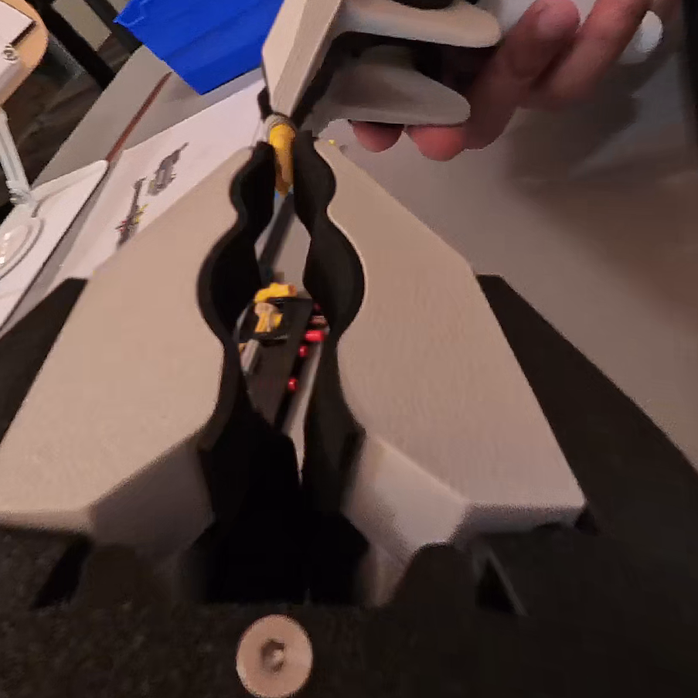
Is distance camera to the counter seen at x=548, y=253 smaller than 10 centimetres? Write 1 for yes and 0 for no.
0
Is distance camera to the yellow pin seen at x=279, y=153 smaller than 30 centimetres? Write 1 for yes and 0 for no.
1
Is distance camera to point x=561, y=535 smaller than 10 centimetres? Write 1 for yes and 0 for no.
1
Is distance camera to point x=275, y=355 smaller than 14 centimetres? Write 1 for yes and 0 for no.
0
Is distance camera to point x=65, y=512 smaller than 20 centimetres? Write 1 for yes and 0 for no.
1
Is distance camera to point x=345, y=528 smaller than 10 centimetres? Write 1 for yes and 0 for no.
0
